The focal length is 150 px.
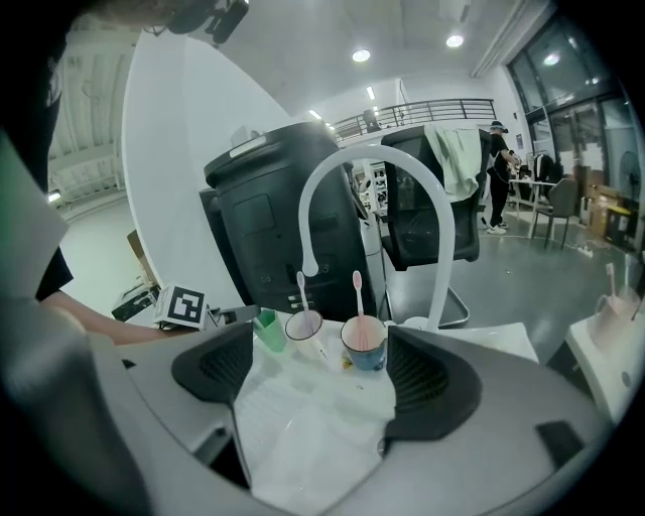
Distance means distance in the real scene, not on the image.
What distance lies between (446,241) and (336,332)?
0.30m

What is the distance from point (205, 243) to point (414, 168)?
63.5 centimetres

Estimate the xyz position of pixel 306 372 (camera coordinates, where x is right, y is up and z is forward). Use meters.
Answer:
(-0.031, -0.265, 0.288)

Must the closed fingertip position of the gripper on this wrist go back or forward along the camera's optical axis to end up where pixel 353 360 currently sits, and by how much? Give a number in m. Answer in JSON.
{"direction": "forward", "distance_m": 0.120}

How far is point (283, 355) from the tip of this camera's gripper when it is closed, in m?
0.30

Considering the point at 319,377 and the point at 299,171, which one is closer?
the point at 319,377

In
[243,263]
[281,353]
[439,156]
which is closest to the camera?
[281,353]

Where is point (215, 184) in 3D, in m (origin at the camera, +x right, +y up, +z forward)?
(-0.411, 0.268, 0.494)

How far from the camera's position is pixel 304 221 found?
0.23 metres

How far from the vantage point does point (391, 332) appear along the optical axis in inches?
2.94

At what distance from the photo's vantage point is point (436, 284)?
0.15 m

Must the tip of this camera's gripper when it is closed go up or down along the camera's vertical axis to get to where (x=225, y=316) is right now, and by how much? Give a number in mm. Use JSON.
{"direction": "down", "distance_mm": 60}

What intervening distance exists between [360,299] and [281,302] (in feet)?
1.47

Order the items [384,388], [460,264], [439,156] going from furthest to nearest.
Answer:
[460,264], [439,156], [384,388]

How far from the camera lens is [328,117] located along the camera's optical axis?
4.27m

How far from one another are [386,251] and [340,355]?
28.65 inches

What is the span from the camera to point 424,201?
575mm

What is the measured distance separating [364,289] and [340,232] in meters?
0.27

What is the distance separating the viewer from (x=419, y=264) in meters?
0.65

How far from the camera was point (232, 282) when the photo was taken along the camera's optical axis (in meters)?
0.57

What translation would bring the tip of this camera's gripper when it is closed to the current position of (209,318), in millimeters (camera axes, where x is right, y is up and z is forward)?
(-174, -53, 96)

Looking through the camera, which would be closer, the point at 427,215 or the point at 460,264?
the point at 427,215

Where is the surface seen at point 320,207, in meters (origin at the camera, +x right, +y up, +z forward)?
(0.001, 0.153, 0.488)

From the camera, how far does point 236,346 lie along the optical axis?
6.4 cm

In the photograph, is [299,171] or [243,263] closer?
[299,171]

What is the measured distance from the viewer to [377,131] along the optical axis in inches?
160.08

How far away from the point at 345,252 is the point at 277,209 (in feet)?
0.91
